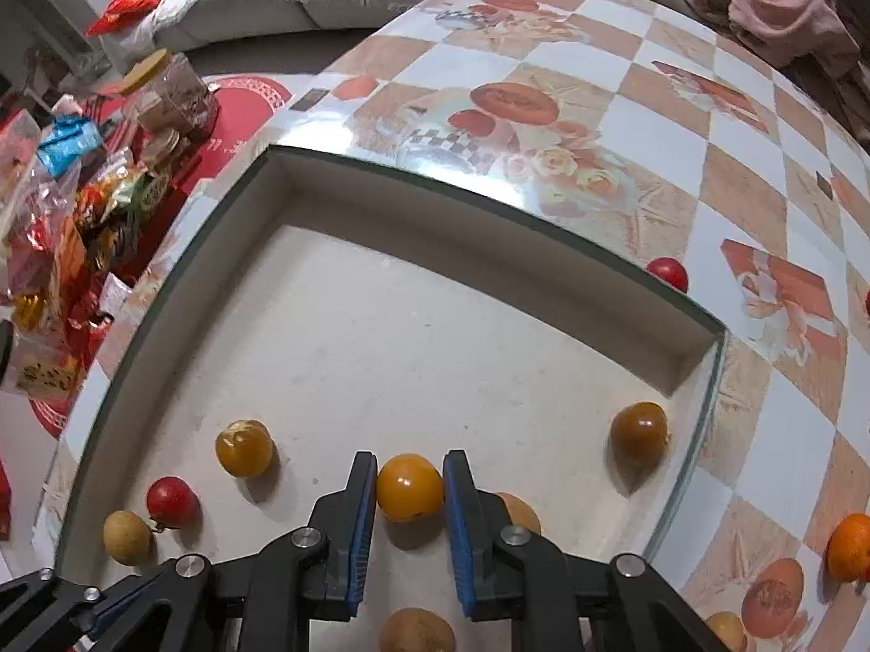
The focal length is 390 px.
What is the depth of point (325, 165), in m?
0.148
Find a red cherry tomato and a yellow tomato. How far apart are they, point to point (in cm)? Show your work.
Red cherry tomato: pixel (668, 269), depth ≈ 12.3 cm
Yellow tomato: pixel (408, 483), depth ≈ 11.2 cm
Difference in the image plane ≈ 12.7 cm
Depth difference = 12.3 - 11.2 = 1.1 cm
Distance = √(difference in the image plane² + depth difference²) = √(12.7² + 1.1²) = 12.7 cm
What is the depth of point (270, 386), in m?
0.155
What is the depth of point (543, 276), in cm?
14.0
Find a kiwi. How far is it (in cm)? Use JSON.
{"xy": [415, 639], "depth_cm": 10.1}
